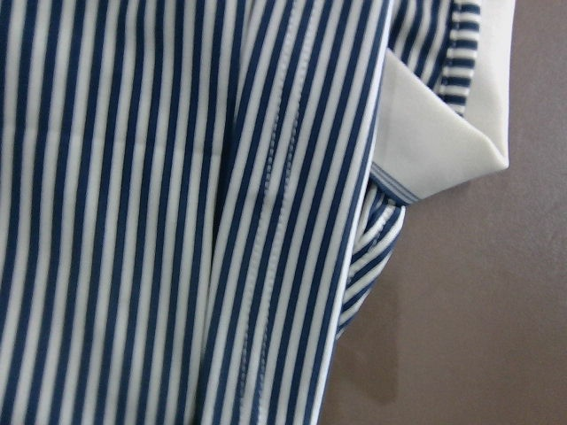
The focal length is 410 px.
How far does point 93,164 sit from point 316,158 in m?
0.070

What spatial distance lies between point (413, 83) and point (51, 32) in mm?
118

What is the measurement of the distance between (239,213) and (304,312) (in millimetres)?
40

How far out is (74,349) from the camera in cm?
12.8

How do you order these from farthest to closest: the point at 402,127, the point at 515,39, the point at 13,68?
1. the point at 515,39
2. the point at 402,127
3. the point at 13,68

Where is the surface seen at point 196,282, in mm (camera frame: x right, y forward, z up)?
(-29, 135, -24)

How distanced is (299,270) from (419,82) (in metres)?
0.080

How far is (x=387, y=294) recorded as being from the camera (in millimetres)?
158

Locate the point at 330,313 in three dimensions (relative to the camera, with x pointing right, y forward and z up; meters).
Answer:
(0.016, 0.137, -0.034)

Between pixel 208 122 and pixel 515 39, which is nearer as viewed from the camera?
pixel 208 122

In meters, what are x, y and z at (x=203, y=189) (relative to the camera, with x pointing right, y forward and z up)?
(-0.027, 0.135, 0.007)

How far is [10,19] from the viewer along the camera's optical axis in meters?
0.117

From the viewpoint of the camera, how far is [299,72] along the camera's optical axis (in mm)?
132

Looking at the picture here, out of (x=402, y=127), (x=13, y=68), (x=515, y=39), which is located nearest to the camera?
(x=13, y=68)

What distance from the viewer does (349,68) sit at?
133 millimetres

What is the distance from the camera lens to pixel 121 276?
129mm

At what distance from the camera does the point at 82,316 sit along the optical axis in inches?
5.02

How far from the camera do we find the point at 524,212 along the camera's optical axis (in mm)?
172

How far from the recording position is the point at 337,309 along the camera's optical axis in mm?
138

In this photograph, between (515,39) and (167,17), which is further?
(515,39)

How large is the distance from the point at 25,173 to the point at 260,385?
100 mm

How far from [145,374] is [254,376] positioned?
3.5 centimetres

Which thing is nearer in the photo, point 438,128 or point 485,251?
point 438,128
